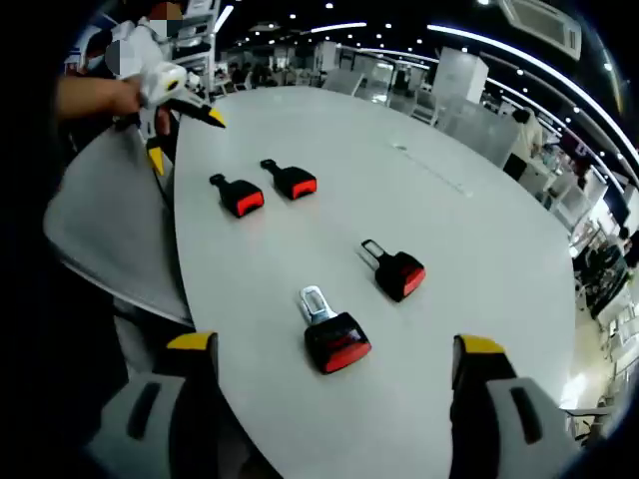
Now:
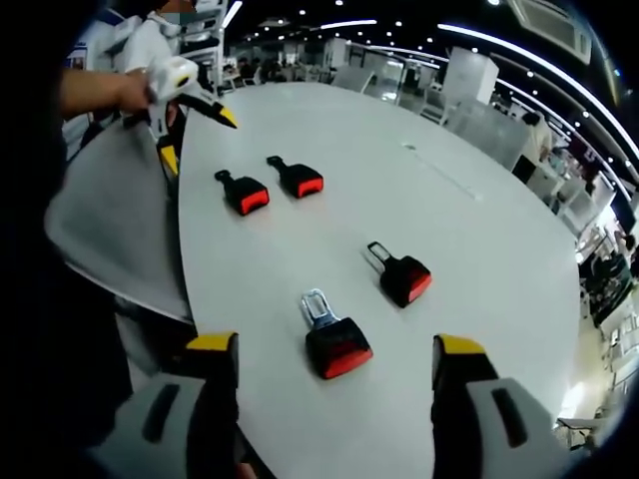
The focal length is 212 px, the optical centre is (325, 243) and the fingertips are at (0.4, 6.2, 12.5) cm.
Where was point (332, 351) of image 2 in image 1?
[331, 346]
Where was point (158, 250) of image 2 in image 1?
[157, 253]
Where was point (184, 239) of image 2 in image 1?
[181, 241]
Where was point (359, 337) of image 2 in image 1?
[357, 331]
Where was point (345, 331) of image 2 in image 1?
[343, 326]
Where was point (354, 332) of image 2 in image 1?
[352, 327]
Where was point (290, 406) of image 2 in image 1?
[292, 401]
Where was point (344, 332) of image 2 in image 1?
[342, 327]
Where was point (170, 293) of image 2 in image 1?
[168, 295]
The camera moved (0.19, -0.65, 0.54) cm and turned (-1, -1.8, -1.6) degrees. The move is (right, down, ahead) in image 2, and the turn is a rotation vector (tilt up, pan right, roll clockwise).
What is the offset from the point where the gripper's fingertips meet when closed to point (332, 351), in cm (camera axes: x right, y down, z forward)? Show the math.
In image 1: (331, 346)
Lens distortion: too large to triangulate
Depth by eye ≈ 15.8 cm
Right of the camera ≈ 0.6 cm
Down from the camera ≈ 8.8 cm
Offset = (right, down, depth) - fingertips = (0.6, 8.8, 15.8) - (0.4, 6.2, 12.5) = (0.2, 2.6, 3.3) cm
Between the fingers? no
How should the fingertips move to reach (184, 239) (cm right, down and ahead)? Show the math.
In image 1: (181, 241)
Lens distortion: too large to triangulate
Depth by eye ≈ 24.7 cm
Right of the camera ≈ -19.8 cm
Down from the camera ≈ -0.5 cm
Offset = (right, down, depth) - fingertips = (-19.8, -0.5, 24.7) - (0.4, 6.2, 12.5) = (-20.2, -6.7, 12.2) cm
Between the fingers? no
